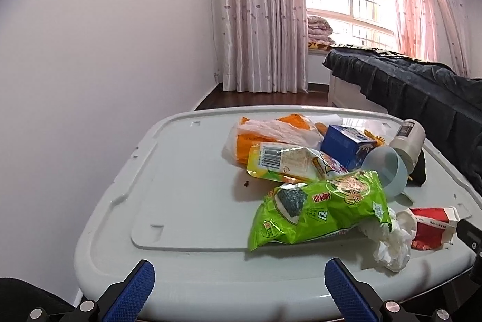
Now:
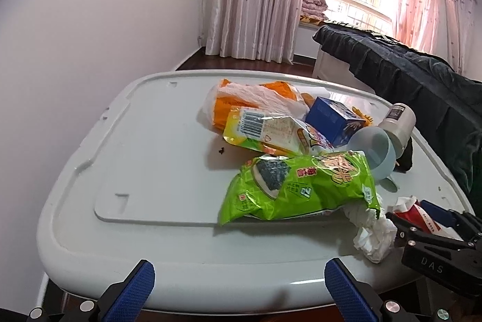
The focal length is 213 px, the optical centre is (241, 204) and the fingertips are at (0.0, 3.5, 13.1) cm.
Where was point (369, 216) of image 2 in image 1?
[384, 231]
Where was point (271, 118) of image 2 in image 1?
[288, 150]
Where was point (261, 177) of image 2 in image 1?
[282, 206]
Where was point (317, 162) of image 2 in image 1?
[331, 186]
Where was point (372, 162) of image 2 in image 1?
[385, 180]
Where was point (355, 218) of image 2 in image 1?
[372, 234]
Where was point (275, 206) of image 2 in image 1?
[296, 231]
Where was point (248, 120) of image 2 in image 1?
[268, 154]
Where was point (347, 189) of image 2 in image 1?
[358, 208]
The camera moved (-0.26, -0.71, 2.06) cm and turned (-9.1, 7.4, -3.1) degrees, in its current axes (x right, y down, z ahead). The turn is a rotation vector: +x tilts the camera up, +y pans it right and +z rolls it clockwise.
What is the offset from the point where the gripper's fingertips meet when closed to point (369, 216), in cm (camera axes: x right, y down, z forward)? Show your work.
Same point in image 1: (384, 231)
Lens distortion: too large to triangulate
Depth by eye: about 14.6 cm
Right of the camera: about 10.1 cm
Down from the camera: about 1.0 cm
Offset = (right, down, depth) - fingertips = (10.1, 1.0, 14.6) - (0.0, 3.5, 13.1) = (10.1, -2.5, 1.5) cm
Would the fingertips close on that exact spot? no
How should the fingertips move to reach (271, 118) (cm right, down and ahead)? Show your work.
Same point in image 1: (288, 150)
Lens distortion: small
Corrected for the turn = (288, 150) rotated by (9.1, -7.4, 3.1) degrees = (265, 116)
Parallax in x = 265 - 271 = -6 px, too small to triangulate
Depth by eye: about 20.0 cm
Right of the camera: about 3.1 cm
Down from the camera: about -8.6 cm
Offset = (right, down, depth) - fingertips = (3.1, -8.6, 20.0) - (0.0, 3.5, 13.1) = (3.1, -12.1, 6.9) cm
Would the fingertips close on that exact spot? no
